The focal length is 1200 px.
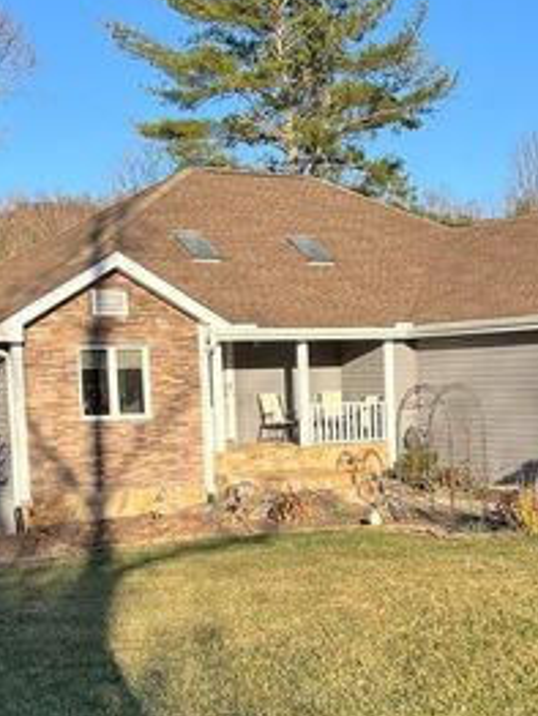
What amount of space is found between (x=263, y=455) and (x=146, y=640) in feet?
36.4

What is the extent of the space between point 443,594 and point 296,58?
2748 centimetres

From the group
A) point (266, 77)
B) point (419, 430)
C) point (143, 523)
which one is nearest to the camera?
point (143, 523)

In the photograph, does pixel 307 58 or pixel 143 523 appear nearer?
pixel 143 523

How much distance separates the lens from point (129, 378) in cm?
1825

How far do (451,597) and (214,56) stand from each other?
1072 inches

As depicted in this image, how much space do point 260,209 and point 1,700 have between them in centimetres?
1849

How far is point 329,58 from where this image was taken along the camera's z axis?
34.9 metres

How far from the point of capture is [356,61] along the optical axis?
35.1 m

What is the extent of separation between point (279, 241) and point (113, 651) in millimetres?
15968

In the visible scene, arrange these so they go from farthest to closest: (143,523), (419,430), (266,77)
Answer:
(266,77)
(419,430)
(143,523)

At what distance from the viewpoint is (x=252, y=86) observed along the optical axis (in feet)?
114

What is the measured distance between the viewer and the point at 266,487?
18.9 metres

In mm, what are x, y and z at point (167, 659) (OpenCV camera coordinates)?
(-682, 2016, 7939)

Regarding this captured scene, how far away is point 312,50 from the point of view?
34.8 metres

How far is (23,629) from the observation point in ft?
31.0

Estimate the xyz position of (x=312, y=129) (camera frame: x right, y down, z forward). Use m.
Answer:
(1.26, -6.17, 34.15)

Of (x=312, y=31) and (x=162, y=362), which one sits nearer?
(x=162, y=362)

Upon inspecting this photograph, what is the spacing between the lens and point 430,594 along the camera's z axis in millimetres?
9270

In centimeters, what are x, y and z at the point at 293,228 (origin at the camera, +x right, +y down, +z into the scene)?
(52, -253, 2444)

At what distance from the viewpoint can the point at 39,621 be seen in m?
9.80

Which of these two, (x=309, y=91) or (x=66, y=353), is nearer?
(x=66, y=353)

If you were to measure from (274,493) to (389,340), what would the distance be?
431cm
